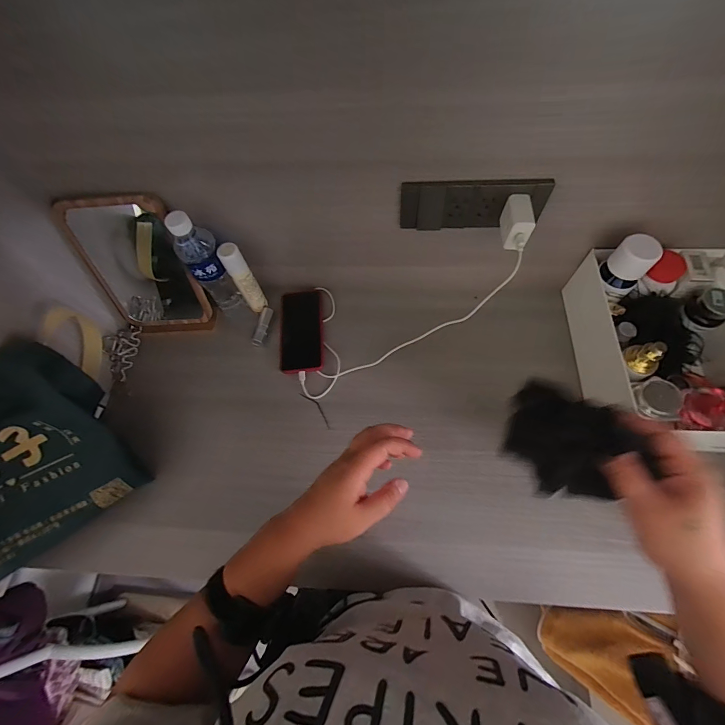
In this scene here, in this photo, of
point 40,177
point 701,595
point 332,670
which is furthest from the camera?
point 40,177

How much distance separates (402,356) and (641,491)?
36.5cm

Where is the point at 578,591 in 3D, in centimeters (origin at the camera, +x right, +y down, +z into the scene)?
(29.2, 31.0, 49.1)

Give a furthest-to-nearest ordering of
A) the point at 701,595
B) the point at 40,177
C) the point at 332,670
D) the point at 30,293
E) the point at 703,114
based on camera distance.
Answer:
the point at 30,293 → the point at 40,177 → the point at 703,114 → the point at 701,595 → the point at 332,670

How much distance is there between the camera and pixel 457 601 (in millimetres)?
417

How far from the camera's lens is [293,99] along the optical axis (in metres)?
0.557

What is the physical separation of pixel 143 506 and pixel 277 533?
0.311 meters

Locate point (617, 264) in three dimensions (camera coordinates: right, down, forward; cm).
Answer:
(36.7, -14.1, 52.1)

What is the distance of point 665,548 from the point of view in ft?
0.931

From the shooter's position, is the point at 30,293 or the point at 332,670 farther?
the point at 30,293

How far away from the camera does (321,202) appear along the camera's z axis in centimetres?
66.2

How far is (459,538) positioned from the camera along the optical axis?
1.773ft

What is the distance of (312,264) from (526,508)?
54.5 centimetres

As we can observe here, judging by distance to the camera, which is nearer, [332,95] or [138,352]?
[332,95]

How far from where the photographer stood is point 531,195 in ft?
1.562

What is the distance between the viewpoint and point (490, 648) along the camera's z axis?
272 mm

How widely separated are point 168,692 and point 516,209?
0.623m

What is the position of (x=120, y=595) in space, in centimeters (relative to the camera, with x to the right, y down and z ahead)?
(-77.9, 74.9, 116.3)

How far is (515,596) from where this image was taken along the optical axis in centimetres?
50.9

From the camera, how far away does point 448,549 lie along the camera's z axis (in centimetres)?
53.5

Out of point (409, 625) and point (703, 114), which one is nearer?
point (409, 625)

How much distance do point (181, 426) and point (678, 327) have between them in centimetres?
80.7

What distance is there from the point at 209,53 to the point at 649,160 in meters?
0.609
